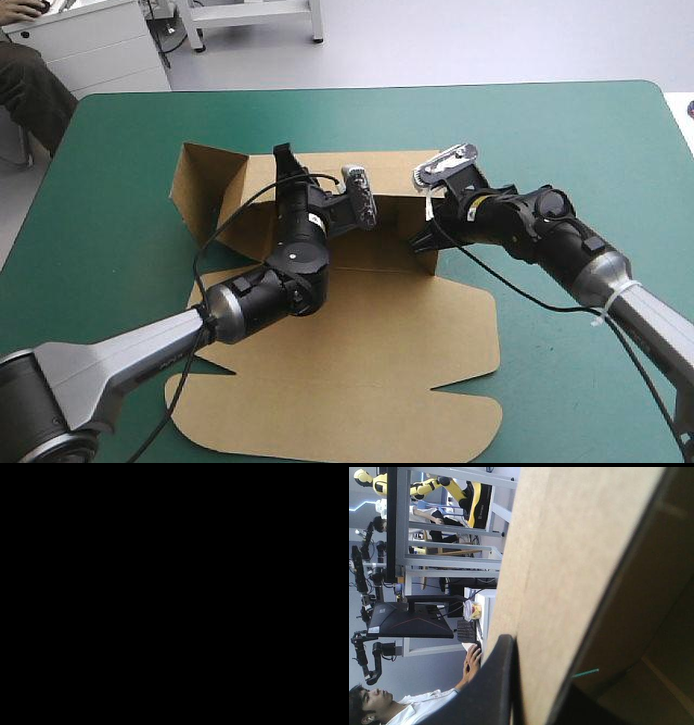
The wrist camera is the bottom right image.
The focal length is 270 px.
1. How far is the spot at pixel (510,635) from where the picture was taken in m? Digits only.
0.11
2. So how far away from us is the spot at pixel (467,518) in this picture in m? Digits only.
3.55
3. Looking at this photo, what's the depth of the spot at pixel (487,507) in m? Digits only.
3.42
